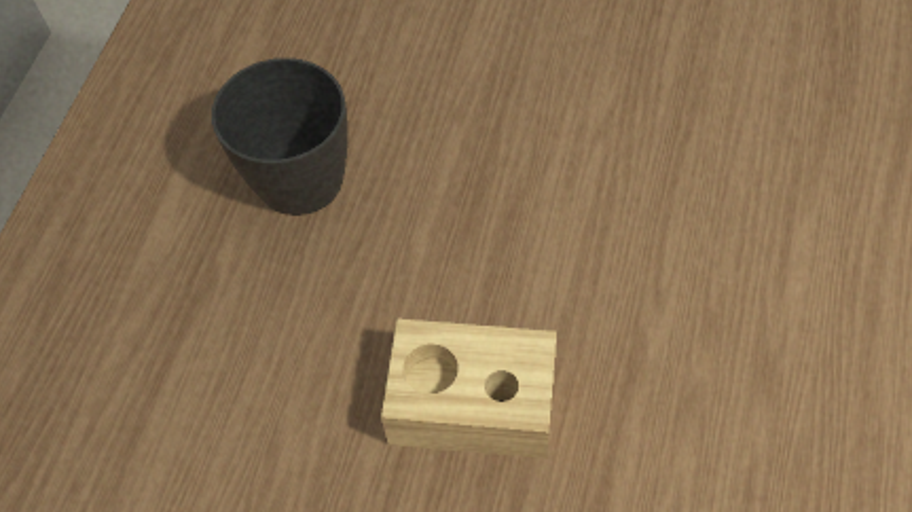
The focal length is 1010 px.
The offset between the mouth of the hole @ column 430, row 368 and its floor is 2.0 centimeters.
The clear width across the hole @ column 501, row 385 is 2.1 centimeters.
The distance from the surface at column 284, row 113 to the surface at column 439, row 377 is 23.2 centimeters.
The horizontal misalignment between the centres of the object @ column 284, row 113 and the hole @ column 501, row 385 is 23.2 centimeters.
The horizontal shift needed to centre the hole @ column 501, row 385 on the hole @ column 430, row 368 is 4.4 centimeters.
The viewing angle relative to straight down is 32 degrees.
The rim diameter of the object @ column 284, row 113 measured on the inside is 8.2 centimeters.
